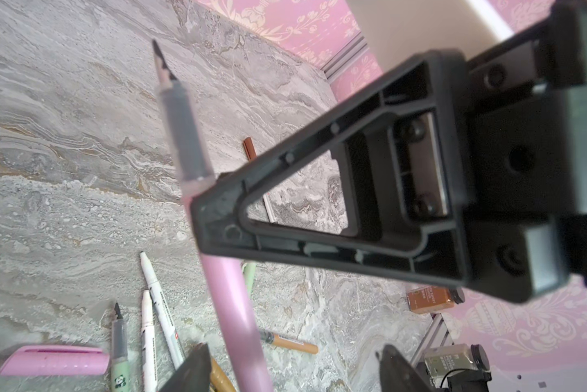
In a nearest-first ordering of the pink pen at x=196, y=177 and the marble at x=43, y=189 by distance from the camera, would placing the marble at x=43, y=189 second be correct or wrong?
Correct

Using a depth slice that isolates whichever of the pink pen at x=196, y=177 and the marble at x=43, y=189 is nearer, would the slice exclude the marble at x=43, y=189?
Yes

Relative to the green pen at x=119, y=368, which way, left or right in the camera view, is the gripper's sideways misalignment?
Right

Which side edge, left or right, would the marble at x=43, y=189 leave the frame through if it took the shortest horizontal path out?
Left

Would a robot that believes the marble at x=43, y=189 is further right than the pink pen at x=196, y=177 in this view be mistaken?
Yes

